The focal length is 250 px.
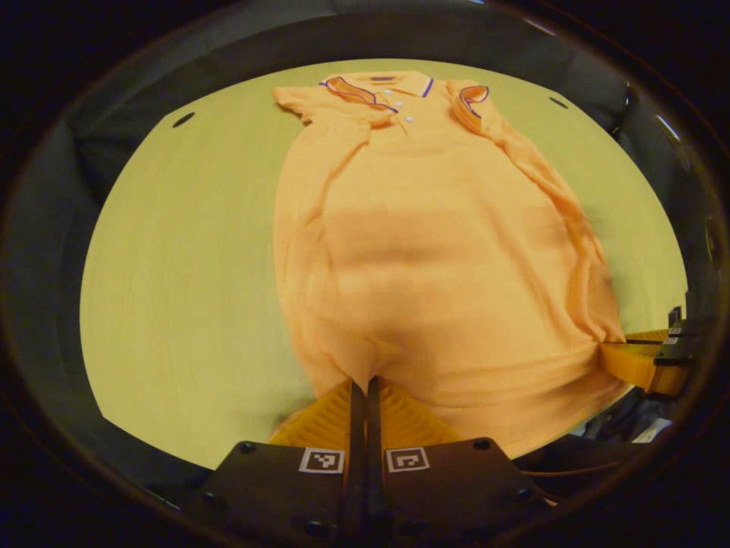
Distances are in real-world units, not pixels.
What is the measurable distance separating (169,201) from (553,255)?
1.476 feet

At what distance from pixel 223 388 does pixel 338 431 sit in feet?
0.45

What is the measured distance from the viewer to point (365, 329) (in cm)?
16.3

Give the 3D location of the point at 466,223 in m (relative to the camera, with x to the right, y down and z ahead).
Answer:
(0.082, -0.047, 0.180)

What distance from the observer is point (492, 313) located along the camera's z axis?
0.523 feet

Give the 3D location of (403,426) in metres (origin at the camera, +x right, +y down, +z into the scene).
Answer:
(0.018, 0.079, 0.090)

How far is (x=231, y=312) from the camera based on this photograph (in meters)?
0.18

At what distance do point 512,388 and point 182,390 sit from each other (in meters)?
0.29

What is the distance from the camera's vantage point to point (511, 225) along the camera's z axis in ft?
0.58

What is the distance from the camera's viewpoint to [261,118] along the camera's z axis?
0.901 ft

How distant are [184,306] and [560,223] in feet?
1.22

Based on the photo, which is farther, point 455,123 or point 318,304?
point 455,123

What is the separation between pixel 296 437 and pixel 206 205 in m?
0.26

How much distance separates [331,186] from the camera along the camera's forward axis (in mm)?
201

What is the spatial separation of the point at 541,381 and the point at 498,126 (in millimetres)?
298

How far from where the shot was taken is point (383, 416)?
0.326 feet

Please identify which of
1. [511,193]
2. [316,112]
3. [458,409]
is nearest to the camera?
[458,409]

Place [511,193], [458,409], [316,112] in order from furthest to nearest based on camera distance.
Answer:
[316,112] > [511,193] > [458,409]

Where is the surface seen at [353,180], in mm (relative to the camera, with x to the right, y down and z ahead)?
(-10, -95, 202)

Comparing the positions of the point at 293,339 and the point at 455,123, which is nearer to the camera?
the point at 293,339

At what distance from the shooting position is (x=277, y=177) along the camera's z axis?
0.22 metres

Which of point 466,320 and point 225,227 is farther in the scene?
point 225,227

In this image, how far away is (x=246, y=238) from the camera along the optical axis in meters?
0.20
